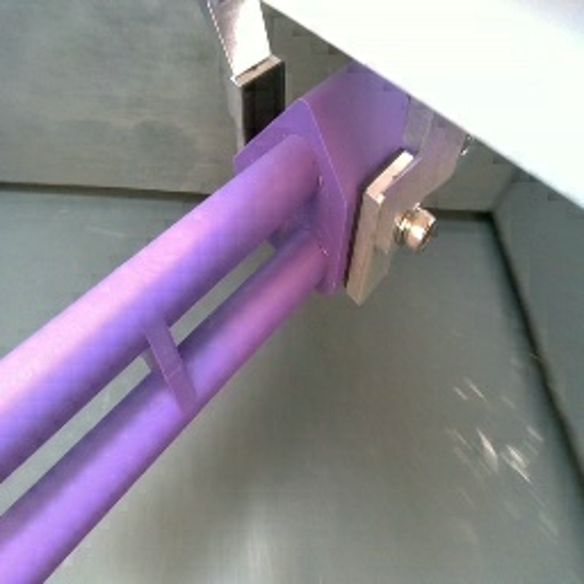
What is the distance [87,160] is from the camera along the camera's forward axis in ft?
0.849

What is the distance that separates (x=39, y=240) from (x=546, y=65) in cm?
28.4

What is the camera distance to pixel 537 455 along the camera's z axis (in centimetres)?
18.9

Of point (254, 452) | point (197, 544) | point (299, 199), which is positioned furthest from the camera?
point (254, 452)

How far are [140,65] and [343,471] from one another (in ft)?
0.781

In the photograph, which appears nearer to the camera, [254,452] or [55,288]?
[254,452]

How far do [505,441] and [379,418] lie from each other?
0.068m

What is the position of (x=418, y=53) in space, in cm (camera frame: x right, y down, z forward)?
(2.6, -3.5, 6.8)

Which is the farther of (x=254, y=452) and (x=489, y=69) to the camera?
(x=254, y=452)

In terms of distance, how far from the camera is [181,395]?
4.09 inches

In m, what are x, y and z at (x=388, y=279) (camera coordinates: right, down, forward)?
(0.070, -0.008, 0.241)

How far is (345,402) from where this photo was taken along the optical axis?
20.0 centimetres

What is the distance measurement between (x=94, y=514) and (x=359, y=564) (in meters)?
0.120

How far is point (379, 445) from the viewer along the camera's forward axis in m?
0.189

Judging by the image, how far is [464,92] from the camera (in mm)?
64

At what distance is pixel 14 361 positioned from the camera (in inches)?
3.09

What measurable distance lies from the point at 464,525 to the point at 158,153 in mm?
255

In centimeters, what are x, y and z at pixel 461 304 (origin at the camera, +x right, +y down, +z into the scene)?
(11.6, 0.5, 23.3)

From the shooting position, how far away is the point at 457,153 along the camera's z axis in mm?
107

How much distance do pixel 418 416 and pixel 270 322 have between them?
11.7cm

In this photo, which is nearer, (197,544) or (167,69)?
(197,544)

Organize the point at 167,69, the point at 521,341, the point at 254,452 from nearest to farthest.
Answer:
the point at 254,452 < the point at 521,341 < the point at 167,69

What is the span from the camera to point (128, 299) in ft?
0.287
